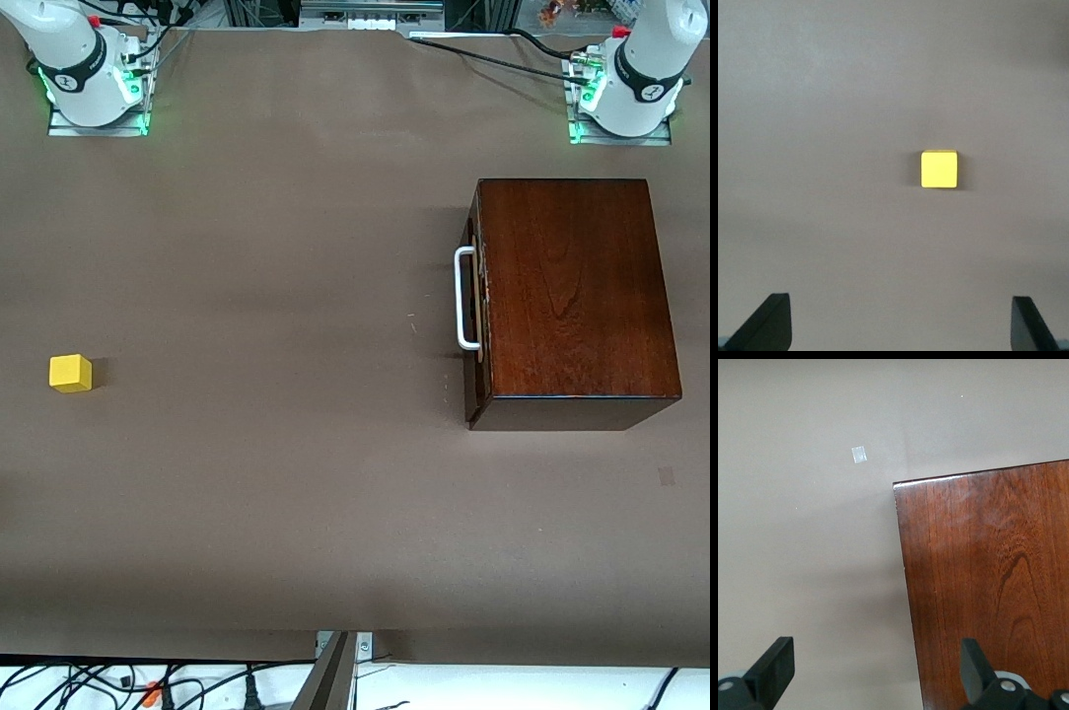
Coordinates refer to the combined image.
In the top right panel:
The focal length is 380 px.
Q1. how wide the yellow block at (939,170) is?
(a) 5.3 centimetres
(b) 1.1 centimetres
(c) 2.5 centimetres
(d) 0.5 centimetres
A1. a

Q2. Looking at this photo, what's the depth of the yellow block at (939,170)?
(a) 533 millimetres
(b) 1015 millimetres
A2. a

